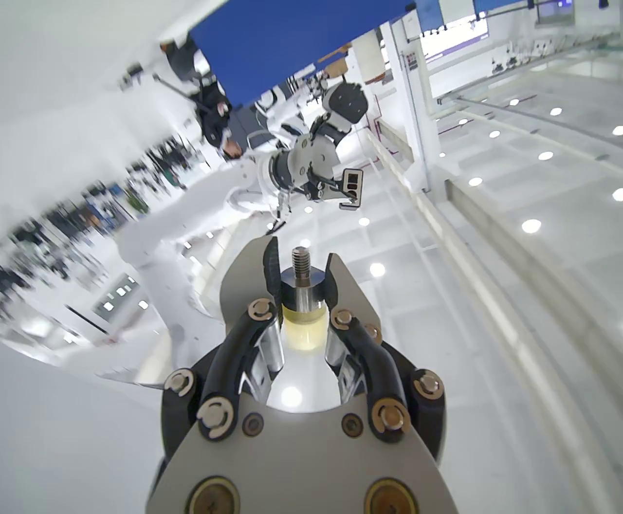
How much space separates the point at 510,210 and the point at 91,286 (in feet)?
30.481

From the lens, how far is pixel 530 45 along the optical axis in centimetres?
417.9

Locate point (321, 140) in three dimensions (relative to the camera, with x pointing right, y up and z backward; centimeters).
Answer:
(2.5, 16.5, -31.3)

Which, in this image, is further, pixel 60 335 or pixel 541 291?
pixel 60 335

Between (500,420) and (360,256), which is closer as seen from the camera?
(500,420)

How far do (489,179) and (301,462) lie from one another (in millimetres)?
6741

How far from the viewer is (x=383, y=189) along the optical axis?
757.4cm

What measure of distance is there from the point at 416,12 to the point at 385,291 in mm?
5745

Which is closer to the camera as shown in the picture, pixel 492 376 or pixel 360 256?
pixel 492 376

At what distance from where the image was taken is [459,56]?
4867 millimetres

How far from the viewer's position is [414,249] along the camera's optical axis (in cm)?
599.0

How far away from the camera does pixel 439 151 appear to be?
232.71 inches

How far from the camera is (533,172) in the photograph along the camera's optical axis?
4.583 meters

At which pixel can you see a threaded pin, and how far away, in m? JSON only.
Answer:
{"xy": [300, 281], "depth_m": 0.122}

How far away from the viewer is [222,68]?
0.704 metres

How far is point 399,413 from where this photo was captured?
0.191 feet

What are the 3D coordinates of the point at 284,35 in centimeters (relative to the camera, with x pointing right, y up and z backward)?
(-5.3, 65.7, -63.9)

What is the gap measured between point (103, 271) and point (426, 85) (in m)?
8.778
